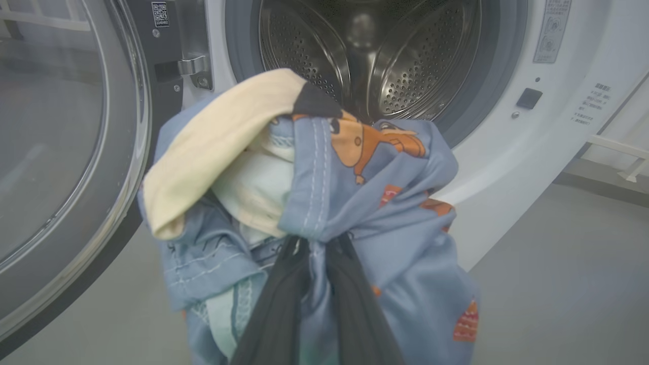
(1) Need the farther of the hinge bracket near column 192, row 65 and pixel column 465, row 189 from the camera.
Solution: pixel column 465, row 189
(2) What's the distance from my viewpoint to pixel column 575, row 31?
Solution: 0.232 m
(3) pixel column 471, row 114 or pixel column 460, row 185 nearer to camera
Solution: pixel column 471, row 114
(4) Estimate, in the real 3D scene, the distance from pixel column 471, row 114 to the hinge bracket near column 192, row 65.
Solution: 0.328 m
